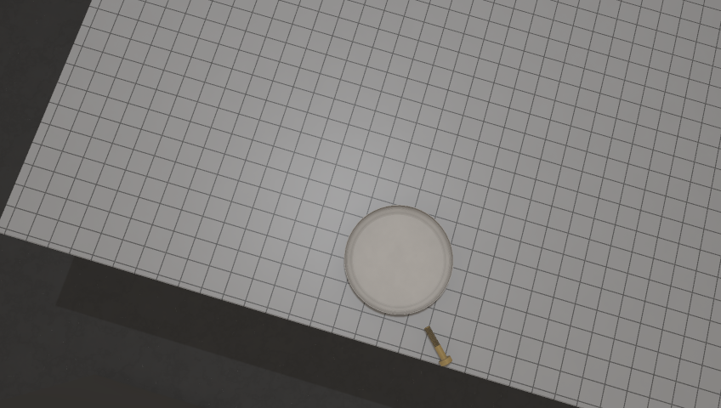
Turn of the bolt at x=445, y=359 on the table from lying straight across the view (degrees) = 61
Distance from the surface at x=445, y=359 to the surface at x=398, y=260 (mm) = 191
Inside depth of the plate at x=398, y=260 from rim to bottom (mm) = 14
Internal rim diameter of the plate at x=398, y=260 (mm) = 195
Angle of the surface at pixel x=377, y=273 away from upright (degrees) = 90
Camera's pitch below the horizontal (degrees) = 80
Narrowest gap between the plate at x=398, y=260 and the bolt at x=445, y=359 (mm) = 31
